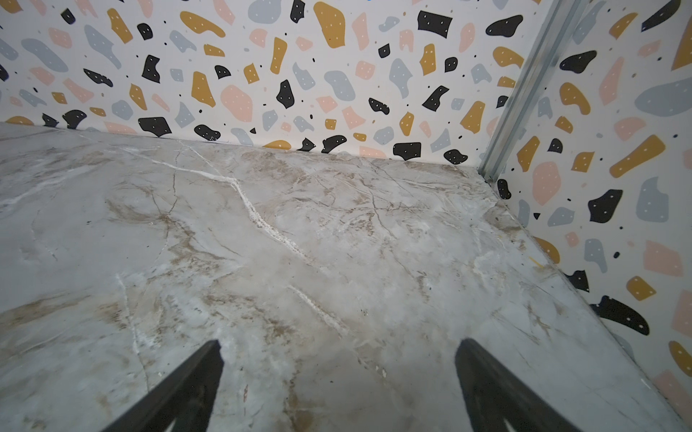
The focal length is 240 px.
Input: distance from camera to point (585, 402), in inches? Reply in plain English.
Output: Looking through the camera, point (585, 402) is about 7.0 inches away.
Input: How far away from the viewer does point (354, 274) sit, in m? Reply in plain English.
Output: In this image, the depth of point (354, 274) is roughly 0.249 meters.
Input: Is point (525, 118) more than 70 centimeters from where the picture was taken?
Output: no
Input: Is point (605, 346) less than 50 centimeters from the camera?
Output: yes
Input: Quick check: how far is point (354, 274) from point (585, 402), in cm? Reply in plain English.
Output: Taking depth into account, point (354, 274) and point (585, 402) are 19.5 centimeters apart.
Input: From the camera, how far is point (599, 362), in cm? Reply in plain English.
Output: The range from the camera to point (599, 362) is 20.2 centimeters.
